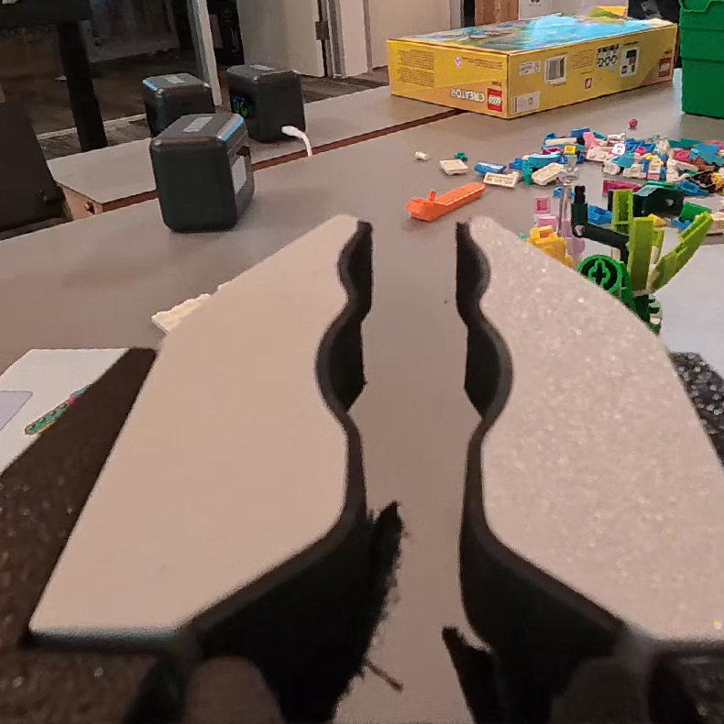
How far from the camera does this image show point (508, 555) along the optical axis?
0.071 meters

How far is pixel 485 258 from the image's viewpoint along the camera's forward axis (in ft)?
0.365

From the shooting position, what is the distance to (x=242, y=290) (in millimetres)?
107

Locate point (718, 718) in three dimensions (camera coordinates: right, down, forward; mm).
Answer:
(28, 27, 59)

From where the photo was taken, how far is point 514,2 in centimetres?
368.5

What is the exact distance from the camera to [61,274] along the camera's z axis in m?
0.427

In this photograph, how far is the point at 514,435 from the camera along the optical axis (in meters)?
0.083

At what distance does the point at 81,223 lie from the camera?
19.58 inches

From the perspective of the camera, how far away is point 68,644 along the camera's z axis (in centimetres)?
6.7

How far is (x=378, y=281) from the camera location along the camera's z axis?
38.9cm
